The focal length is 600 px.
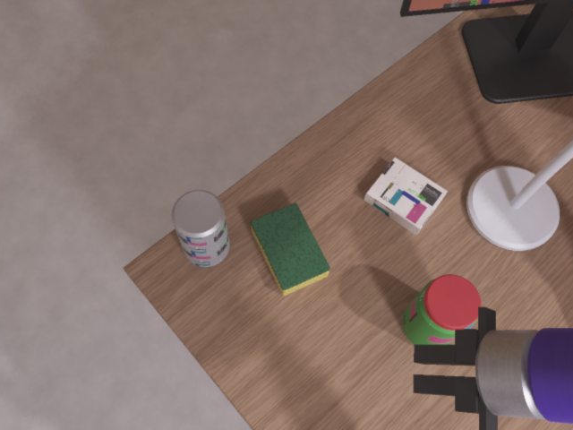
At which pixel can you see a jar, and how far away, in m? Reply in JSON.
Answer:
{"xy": [441, 311], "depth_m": 0.697}

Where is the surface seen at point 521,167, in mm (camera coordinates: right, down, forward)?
(358, -71, 908)

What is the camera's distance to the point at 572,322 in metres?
0.83

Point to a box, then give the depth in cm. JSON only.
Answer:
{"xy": [405, 195], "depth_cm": 86.9}

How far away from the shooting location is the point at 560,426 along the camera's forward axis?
77.1 cm

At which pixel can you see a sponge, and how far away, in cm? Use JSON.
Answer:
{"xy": [289, 249], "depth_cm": 82.5}

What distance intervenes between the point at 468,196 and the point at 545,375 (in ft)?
1.77

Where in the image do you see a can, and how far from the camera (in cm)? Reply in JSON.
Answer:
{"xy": [201, 227], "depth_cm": 73.7}

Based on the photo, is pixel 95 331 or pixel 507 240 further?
pixel 95 331

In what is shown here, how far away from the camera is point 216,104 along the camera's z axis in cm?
203.4

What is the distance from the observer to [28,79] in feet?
6.74

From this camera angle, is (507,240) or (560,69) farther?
(560,69)

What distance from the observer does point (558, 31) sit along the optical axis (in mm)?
963

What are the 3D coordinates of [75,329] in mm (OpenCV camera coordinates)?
(-608, 329, 1715)

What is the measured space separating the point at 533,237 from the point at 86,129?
155.1 centimetres

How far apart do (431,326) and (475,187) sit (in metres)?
0.27

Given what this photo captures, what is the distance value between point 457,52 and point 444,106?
0.11 meters

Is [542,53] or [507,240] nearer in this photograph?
[507,240]

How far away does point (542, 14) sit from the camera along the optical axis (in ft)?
3.01

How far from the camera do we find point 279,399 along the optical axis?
0.78m

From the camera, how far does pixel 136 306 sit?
5.728ft
